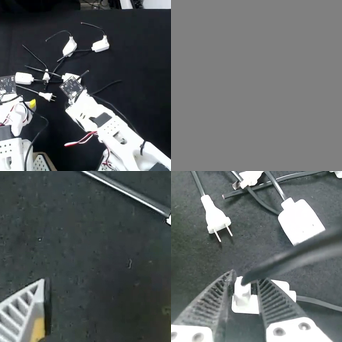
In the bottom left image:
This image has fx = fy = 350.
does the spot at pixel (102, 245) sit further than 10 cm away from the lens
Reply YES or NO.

YES.

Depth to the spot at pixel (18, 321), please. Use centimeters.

10.9 cm.

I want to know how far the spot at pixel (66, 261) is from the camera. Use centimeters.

17.8 cm.

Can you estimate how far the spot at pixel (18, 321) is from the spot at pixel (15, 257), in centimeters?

7.3 cm.

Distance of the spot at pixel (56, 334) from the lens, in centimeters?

17.3 cm.

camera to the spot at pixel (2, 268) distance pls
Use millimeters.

177 mm.

